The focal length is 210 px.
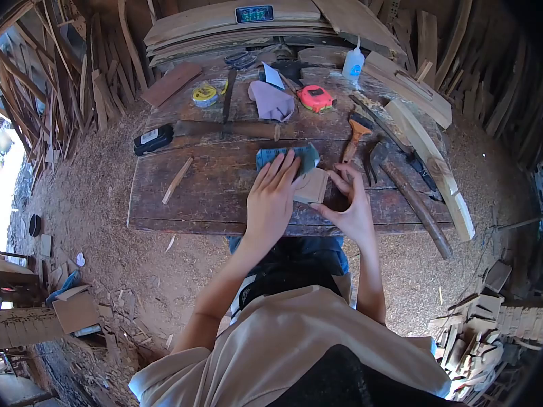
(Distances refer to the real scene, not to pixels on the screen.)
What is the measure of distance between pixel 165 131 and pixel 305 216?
0.351m

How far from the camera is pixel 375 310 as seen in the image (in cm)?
35.1

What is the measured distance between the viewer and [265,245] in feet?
1.073

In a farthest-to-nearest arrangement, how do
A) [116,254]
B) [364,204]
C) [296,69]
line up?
1. [116,254]
2. [296,69]
3. [364,204]

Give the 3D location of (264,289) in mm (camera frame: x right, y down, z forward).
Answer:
(-14, 194, 445)

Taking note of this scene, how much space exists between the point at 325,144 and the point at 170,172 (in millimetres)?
333

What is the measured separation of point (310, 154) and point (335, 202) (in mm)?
106

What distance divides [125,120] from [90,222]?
3.152 feet

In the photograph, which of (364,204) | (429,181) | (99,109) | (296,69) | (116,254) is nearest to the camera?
(364,204)

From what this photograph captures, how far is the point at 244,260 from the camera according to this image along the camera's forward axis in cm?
33.0

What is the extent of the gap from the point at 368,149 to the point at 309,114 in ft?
0.502

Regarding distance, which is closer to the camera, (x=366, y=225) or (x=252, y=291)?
(x=366, y=225)

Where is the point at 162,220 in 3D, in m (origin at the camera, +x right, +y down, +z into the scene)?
(-0.218, 0.034, 0.376)

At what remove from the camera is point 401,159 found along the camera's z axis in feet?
1.340

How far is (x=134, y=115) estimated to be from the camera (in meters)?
1.449

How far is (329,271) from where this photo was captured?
55.8cm

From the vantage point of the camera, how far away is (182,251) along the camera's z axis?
1222 millimetres

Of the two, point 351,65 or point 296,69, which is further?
point 296,69

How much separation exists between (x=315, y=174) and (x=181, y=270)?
3.772 feet

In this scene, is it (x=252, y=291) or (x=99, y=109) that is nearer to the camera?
(x=252, y=291)

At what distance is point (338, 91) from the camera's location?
1.499 feet

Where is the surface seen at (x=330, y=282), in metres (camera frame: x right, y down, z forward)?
(0.163, 0.214, 0.522)

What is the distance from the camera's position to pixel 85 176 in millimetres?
1330
